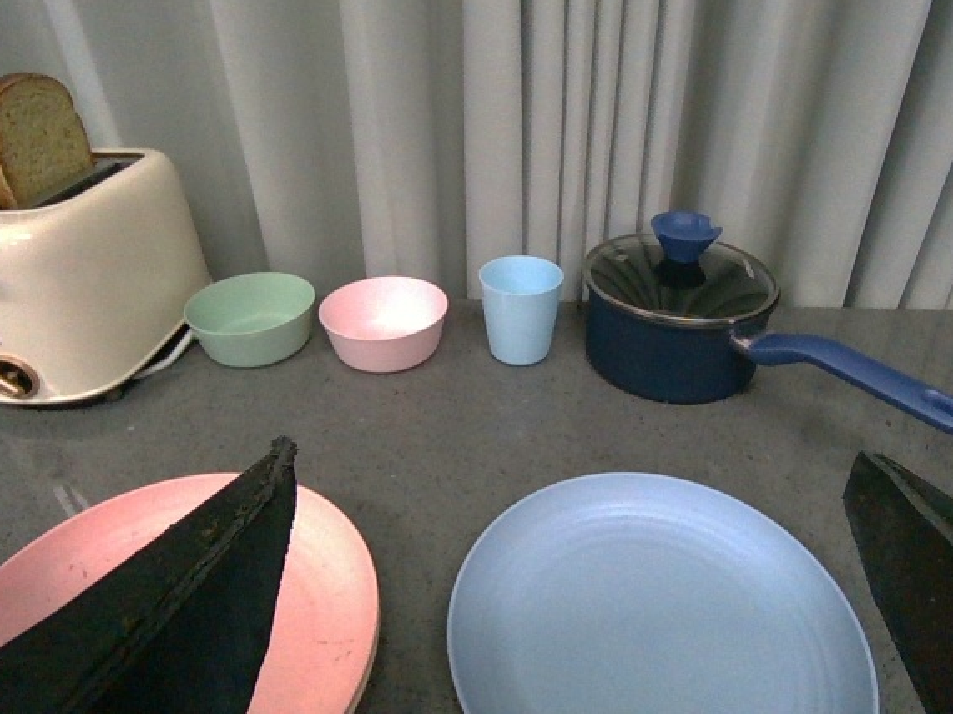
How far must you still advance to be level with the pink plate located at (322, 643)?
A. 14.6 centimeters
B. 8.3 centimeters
A.

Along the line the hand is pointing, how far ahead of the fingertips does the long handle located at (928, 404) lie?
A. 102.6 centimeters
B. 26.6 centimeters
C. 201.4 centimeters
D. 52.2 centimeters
B.

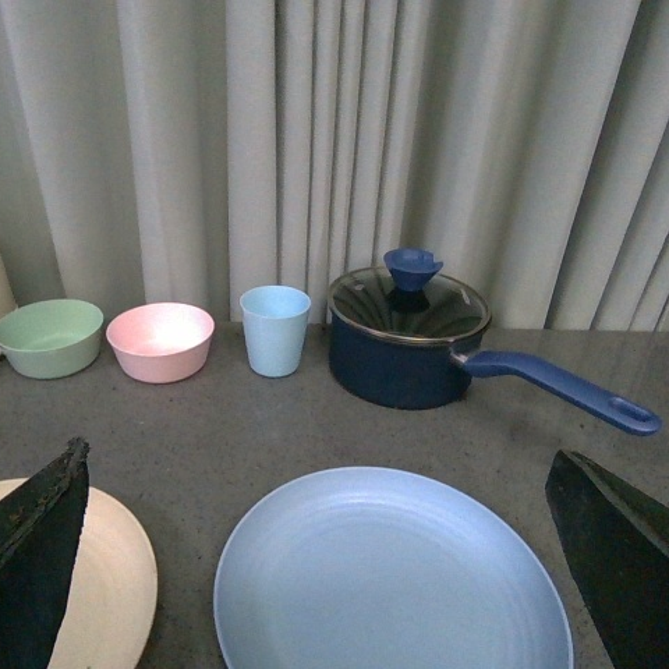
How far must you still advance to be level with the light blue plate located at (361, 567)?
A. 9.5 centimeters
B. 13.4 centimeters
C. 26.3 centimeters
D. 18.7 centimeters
D.

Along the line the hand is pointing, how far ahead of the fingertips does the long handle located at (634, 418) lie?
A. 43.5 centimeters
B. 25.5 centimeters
B.

